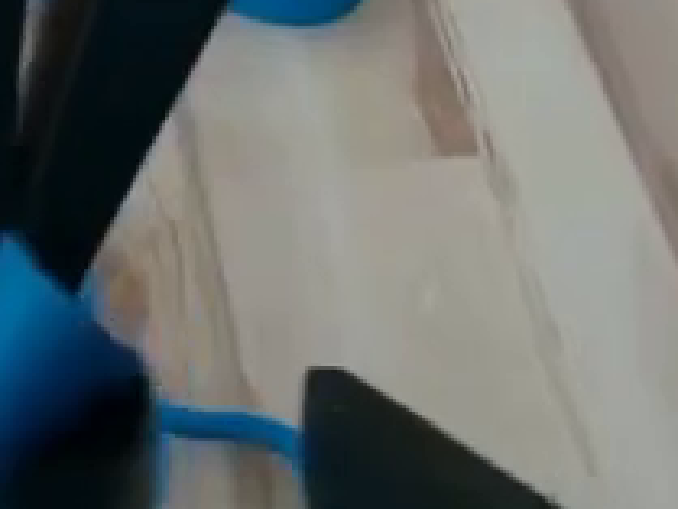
Measured from the camera, the closer of the spot at column 562, row 124 and the spot at column 60, row 500 is the spot at column 60, row 500.
From the lens, the spot at column 504, row 452 is about 27.3 cm away.
The picture puts the spot at column 79, row 406 at a depth of 8.9 cm.
